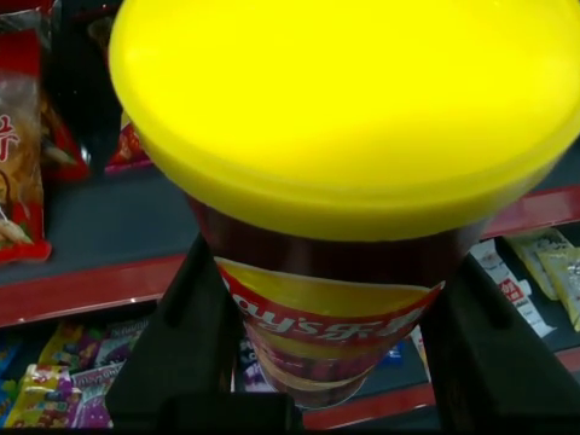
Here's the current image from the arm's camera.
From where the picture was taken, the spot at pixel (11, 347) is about 777 mm away.
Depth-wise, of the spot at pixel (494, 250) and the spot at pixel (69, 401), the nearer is the spot at pixel (69, 401).
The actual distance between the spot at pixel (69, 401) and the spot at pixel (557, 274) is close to 964 mm.
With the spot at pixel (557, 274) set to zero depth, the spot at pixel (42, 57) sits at -329 mm.
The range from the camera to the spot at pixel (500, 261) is 789 mm.
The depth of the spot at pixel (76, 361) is 734 mm.
